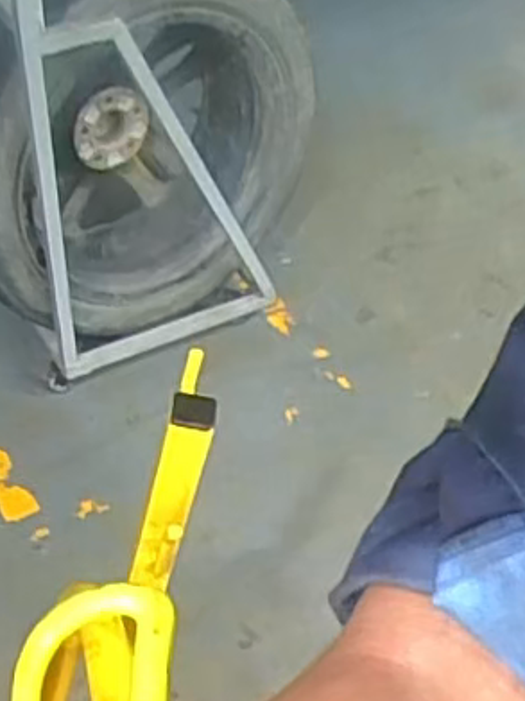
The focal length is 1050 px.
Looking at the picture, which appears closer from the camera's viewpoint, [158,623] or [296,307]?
[158,623]

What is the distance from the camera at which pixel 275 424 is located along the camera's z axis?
5.932 ft

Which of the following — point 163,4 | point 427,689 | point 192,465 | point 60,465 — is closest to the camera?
point 427,689

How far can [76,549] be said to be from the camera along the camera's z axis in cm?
162.7

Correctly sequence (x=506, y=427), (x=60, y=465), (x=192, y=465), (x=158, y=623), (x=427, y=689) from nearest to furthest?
(x=427, y=689) → (x=158, y=623) → (x=506, y=427) → (x=192, y=465) → (x=60, y=465)

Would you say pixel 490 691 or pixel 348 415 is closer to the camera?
pixel 490 691

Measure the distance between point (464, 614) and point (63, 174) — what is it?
1524 millimetres

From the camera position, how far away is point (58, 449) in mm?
1821

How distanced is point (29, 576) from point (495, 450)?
1.410m

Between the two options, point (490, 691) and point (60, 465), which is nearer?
point (490, 691)

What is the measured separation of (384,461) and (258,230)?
0.456m

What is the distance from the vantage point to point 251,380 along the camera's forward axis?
71.83 inches

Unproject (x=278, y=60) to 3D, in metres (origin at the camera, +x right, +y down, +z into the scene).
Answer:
(0.023, -0.447, 1.682)

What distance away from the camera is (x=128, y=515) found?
1631 millimetres

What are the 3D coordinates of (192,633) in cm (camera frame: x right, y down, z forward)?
(-10.0, 40.8, 149.0)

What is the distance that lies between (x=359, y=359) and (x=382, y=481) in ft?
0.787

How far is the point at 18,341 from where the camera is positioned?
183.0cm

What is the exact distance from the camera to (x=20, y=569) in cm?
160.4

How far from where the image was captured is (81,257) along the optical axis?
1.832 metres

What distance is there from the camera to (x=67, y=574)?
63.51 inches

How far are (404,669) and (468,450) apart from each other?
70mm

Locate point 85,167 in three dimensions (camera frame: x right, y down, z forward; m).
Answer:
(-0.297, -0.303, 1.773)

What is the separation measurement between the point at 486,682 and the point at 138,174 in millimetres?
1667
